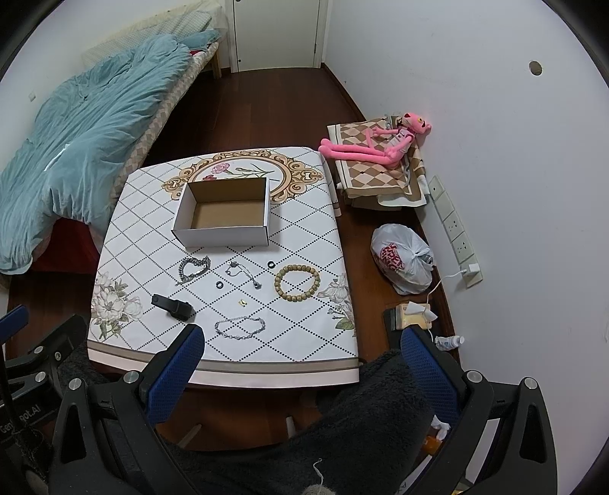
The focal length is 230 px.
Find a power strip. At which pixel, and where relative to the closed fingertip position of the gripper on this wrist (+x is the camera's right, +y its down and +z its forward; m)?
(456, 232), offset (0.552, -0.133, 0.585)

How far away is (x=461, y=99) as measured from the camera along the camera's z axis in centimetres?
51.1

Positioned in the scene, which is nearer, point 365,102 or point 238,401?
point 238,401

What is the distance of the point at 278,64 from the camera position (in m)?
1.795

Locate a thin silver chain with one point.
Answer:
[239, 268]

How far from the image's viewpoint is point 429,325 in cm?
75.8

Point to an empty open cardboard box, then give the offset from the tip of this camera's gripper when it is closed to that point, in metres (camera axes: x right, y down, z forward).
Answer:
[225, 214], offset (-0.169, -0.132, 0.350)

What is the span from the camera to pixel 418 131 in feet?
2.474

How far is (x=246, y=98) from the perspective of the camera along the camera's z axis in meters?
1.504

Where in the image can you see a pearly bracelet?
(240, 327)

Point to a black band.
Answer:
(171, 306)

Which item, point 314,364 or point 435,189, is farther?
point 435,189

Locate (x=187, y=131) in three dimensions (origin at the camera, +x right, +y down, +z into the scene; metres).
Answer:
(-0.793, -0.874, 1.293)

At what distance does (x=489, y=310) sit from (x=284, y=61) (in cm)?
261.6

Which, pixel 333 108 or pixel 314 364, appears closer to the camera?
pixel 314 364

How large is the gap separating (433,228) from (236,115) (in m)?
1.433

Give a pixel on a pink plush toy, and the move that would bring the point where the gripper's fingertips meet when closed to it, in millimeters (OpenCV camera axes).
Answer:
[394, 156], offset (339, -418, 638)

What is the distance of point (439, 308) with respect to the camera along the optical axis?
819mm

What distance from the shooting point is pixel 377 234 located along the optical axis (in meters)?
0.914

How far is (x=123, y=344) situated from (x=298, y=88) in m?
2.090

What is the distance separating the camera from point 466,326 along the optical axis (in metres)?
0.681

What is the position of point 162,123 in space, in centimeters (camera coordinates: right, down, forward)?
(-58.5, -56.1, 72.4)

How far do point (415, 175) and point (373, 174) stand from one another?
186 mm
